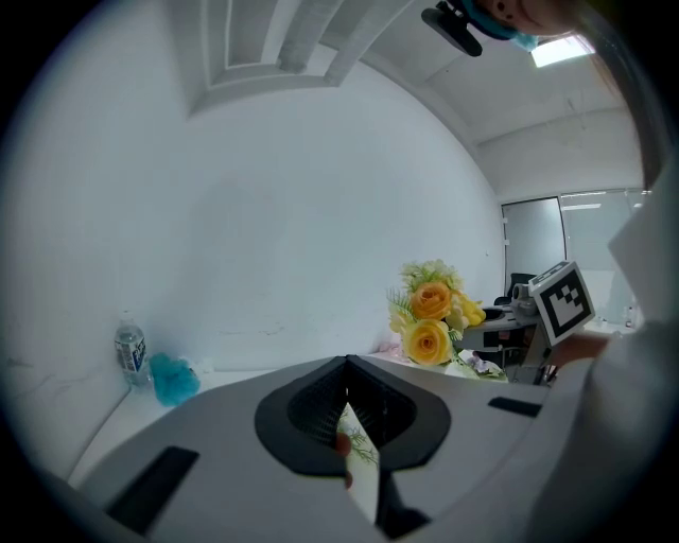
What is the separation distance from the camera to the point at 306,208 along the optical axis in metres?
0.494

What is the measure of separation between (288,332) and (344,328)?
0.203 metres

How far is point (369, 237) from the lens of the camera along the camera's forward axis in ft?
2.007

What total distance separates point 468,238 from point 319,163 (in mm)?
1224

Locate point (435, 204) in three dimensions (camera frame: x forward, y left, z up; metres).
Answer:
(0.834, -0.561, 0.416)

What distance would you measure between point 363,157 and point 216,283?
0.717m

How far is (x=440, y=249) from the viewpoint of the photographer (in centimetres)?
85.5

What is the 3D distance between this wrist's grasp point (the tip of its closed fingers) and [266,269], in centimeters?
41.2

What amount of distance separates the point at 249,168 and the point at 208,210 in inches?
7.14

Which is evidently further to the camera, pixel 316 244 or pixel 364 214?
pixel 364 214

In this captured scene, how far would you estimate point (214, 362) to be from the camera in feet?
1.219

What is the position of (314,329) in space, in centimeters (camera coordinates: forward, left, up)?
(52.0, 9.1, -18.9)

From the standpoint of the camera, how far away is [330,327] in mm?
547

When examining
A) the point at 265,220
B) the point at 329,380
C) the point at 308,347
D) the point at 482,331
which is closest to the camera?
the point at 329,380

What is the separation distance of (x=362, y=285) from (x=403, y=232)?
0.330m

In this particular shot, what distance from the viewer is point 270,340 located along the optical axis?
454 millimetres

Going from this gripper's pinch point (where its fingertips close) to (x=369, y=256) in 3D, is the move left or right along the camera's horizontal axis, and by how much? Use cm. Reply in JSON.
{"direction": "right", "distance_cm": 10.1}

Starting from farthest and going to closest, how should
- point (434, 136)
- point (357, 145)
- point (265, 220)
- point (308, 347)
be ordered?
point (434, 136), point (357, 145), point (308, 347), point (265, 220)

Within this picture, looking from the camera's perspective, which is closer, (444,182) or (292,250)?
(292,250)

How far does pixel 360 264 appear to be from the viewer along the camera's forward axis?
594 millimetres

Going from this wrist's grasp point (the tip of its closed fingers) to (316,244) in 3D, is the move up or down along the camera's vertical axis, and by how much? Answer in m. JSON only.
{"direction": "up", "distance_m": 0.149}

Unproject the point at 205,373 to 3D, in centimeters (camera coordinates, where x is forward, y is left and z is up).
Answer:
(33.7, 39.9, -29.5)

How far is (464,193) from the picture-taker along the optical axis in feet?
3.475

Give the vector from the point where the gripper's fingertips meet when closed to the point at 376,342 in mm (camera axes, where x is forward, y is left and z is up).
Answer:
(534, -139, -240)

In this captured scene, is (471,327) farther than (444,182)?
No

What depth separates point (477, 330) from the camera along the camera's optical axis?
0.146 m

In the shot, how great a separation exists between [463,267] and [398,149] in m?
0.915
